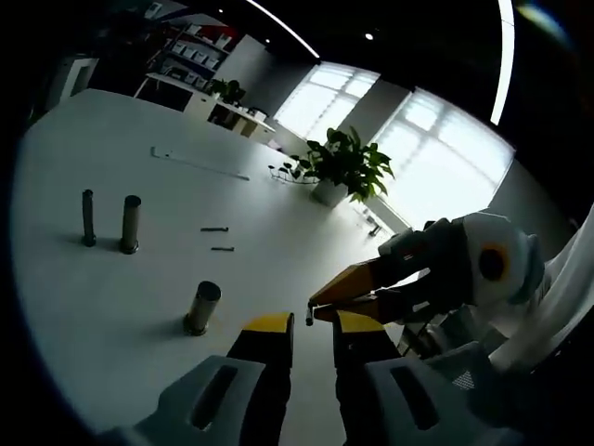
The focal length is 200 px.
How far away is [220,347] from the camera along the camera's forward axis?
0.152m

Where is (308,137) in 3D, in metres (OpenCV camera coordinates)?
(-0.015, -1.599, 3.289)

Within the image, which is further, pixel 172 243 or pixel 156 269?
pixel 172 243

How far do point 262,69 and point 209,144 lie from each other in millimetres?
5309

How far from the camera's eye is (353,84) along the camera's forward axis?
2841 mm

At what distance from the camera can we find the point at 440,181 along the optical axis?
203.0cm

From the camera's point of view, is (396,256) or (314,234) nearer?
(396,256)

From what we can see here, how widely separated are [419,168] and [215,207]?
2559mm

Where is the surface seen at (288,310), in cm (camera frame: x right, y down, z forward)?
(-2.9, 11.6, 25.4)

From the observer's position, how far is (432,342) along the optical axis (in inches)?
44.69

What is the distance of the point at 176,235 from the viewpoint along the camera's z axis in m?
0.222

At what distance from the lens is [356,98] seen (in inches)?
109.56

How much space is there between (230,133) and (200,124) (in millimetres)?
224

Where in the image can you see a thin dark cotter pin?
[309,317]

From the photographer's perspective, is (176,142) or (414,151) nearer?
(176,142)

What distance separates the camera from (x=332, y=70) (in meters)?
3.103

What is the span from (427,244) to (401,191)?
2.499 m

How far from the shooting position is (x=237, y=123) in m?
3.054
